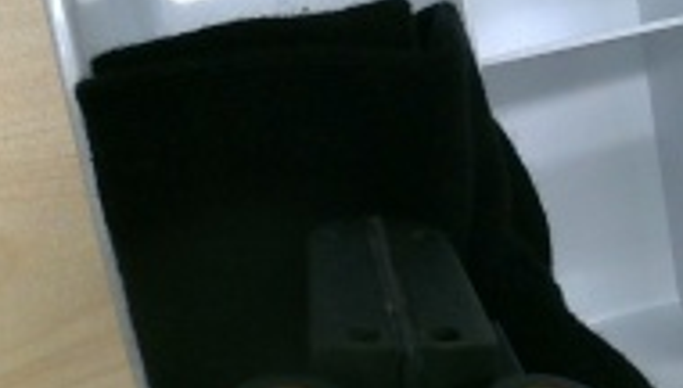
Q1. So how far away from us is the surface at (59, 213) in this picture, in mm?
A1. About 176 millimetres.

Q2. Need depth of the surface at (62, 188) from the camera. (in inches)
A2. About 6.9 inches.

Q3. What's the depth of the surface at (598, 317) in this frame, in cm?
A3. About 19.8 centimetres.

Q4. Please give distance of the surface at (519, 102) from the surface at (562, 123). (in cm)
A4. About 1.2 centimetres.

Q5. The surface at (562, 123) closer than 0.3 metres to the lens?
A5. Yes.

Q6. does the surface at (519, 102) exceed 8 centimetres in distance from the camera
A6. Yes.

